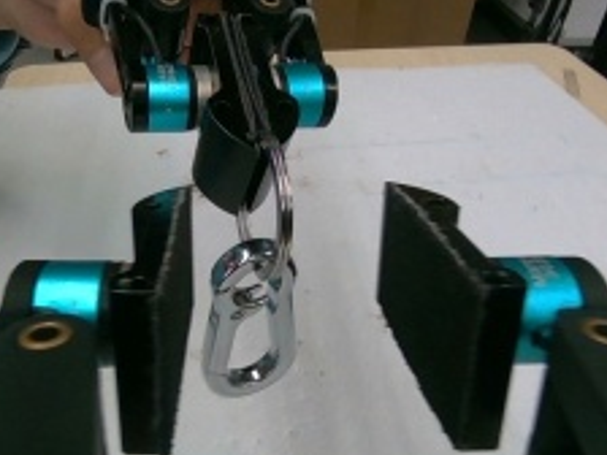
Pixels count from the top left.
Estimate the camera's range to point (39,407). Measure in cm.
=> Roughly 5.5 centimetres.
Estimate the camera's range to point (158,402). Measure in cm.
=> Roughly 7.9 centimetres.
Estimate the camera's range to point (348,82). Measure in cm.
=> Roughly 54.9 centimetres.
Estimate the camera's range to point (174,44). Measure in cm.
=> Roughly 13.6 centimetres.
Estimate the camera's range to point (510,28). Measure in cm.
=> Roughly 231.0 centimetres.
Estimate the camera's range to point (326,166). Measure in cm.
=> Roughly 43.7 centimetres.
